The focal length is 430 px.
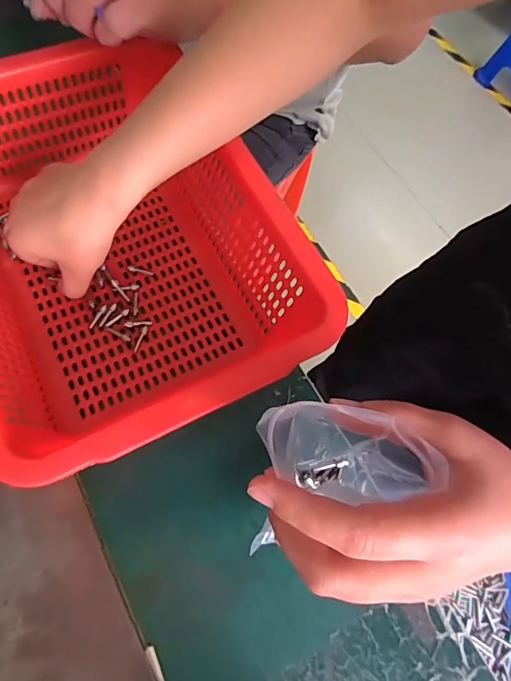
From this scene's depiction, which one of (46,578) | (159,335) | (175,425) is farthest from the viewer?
(159,335)

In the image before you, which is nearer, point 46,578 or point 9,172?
point 46,578

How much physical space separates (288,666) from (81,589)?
142 mm

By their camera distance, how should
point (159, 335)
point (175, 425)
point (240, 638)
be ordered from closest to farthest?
point (175, 425) < point (240, 638) < point (159, 335)

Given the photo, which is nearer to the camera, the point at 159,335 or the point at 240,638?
the point at 240,638

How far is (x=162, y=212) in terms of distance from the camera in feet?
1.272

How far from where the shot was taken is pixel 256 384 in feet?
0.833

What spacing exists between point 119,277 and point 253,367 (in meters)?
0.170

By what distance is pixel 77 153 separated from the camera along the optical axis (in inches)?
14.75

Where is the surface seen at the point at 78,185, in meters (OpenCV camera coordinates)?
(-0.114, -0.100, 0.261)

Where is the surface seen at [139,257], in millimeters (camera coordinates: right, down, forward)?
(-104, -75, 371)

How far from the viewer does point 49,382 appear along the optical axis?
1.030 ft

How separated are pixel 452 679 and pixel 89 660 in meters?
0.231

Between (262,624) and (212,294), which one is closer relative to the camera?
(262,624)

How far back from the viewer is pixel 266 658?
0.292 m

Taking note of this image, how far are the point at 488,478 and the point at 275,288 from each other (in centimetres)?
17.8

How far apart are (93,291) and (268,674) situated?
0.983ft

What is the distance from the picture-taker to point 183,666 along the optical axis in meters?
0.279

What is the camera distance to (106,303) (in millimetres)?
347

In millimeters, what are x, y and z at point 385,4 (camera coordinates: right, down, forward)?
(65, -174, 227)

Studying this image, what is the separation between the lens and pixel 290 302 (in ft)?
1.026

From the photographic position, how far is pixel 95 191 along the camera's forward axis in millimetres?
260
